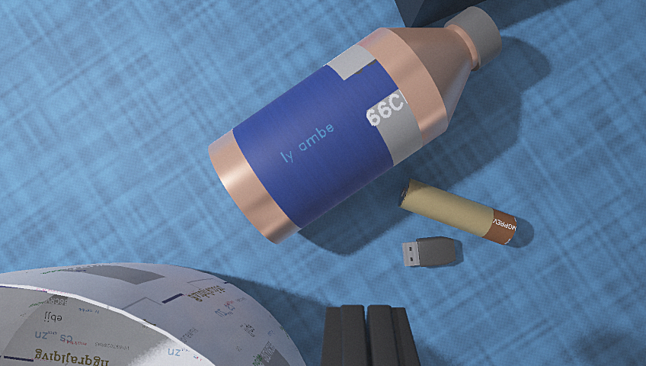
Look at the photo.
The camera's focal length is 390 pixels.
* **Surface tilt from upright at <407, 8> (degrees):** 0
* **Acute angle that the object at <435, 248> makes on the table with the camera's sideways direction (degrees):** 6
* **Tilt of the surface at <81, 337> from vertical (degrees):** 90
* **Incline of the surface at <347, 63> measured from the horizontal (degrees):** 42
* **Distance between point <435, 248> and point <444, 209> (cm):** 2.6
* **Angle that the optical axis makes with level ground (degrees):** 88
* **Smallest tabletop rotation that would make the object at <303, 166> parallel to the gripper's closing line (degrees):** 34
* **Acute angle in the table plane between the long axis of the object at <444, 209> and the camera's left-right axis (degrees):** 20
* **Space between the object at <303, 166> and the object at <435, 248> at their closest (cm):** 4.7
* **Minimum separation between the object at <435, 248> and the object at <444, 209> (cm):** 0.7
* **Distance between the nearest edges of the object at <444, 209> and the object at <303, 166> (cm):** 1.6
